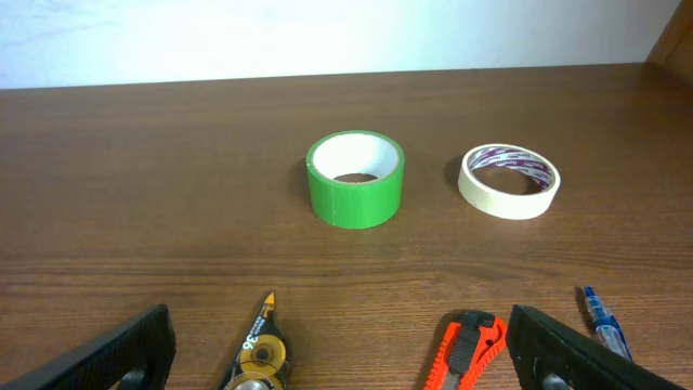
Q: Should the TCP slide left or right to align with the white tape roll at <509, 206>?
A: Pretty sure it's right.
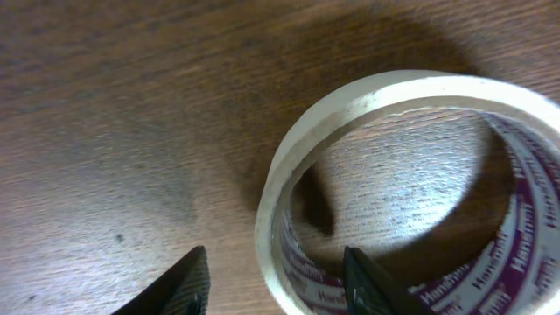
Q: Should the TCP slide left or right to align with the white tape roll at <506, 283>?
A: Pretty sure it's right.
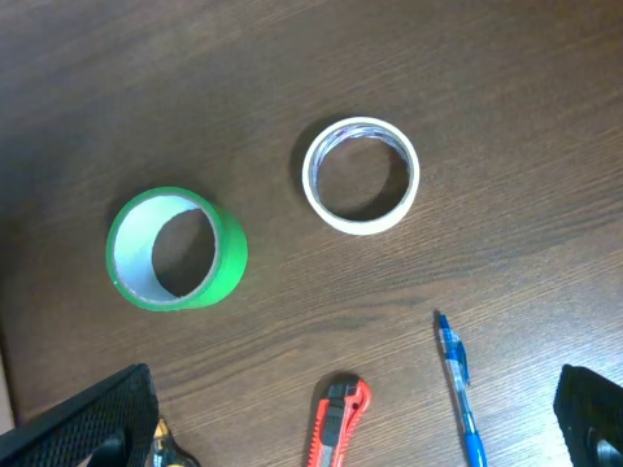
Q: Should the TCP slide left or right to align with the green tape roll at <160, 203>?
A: Pretty sure it's left.
